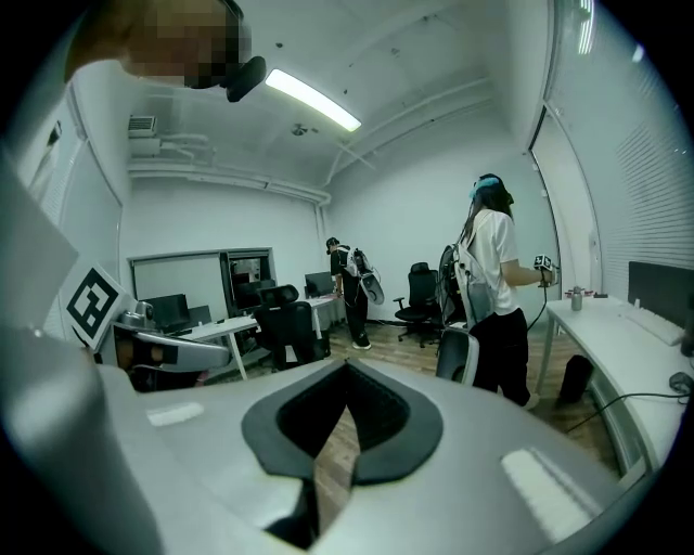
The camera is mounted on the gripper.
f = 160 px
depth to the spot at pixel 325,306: 11.4 ft
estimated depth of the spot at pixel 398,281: 9.3 ft
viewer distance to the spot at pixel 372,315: 10.8 ft
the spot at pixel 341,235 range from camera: 11.6 ft
